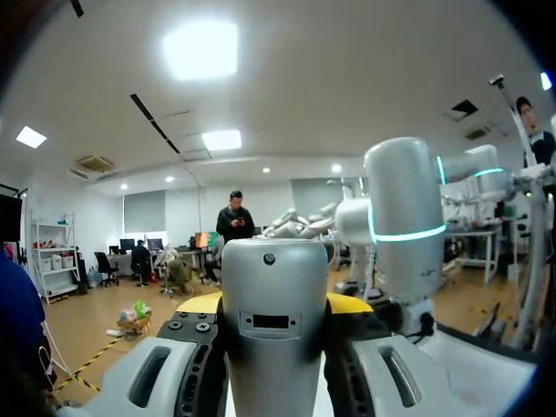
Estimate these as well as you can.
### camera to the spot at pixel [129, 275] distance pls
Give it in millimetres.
3897

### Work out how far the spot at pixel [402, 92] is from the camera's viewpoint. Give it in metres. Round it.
1.77

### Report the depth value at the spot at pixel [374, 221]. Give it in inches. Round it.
9

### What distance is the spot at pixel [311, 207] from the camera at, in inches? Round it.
194

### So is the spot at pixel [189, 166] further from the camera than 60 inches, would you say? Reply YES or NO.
YES.

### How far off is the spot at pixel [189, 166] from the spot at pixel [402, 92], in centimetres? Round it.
393

